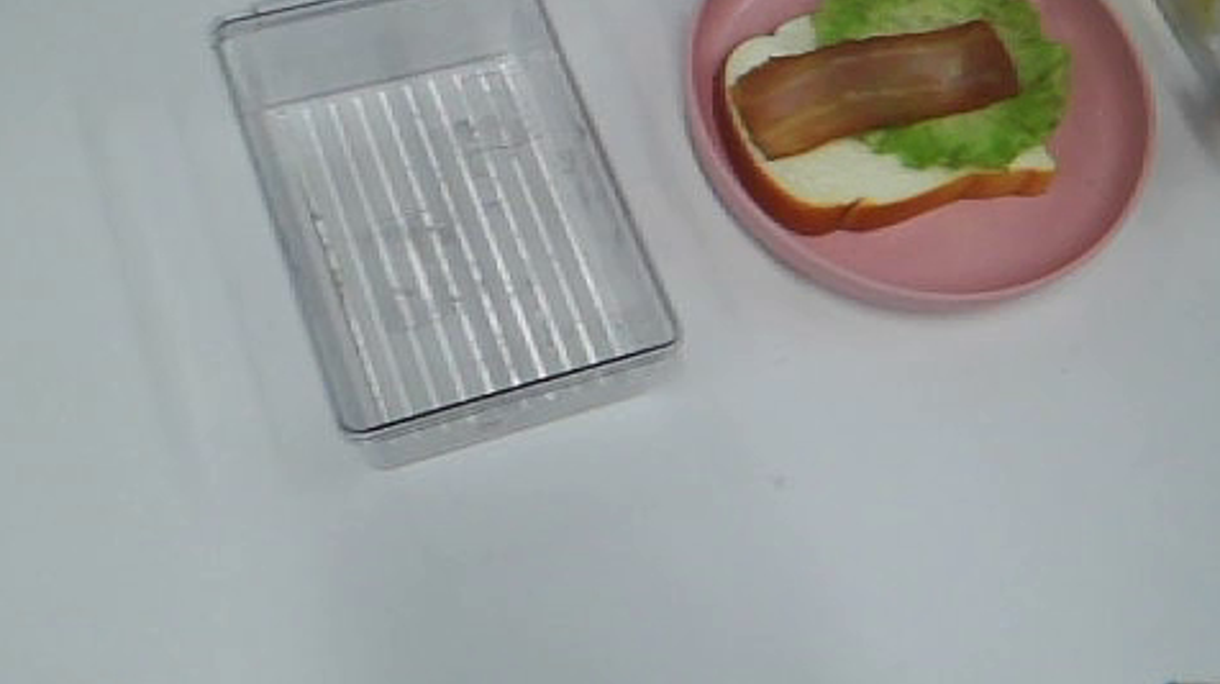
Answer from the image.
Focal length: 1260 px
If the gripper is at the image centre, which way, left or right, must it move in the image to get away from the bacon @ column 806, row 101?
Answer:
left
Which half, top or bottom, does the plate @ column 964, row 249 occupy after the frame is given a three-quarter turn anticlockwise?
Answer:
bottom
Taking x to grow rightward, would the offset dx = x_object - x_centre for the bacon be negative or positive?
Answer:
positive
